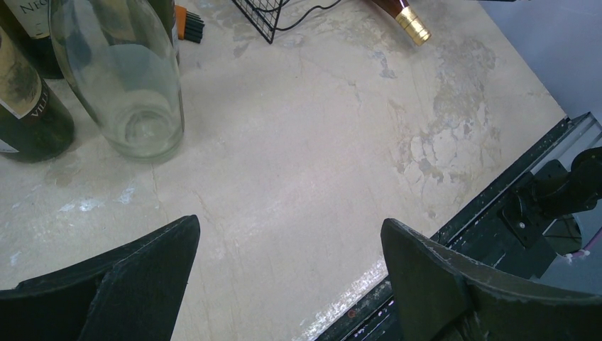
Suppose the white label seen at (5, 148) moved straight down the image without any sideways drift. Would it end up in the right half of the frame?
A. no B. yes
A.
Where should a robot be, left or right of the white label seen at (5, 148), to push it away from the side edge of the picture it's nearest?
A. left B. right
A.
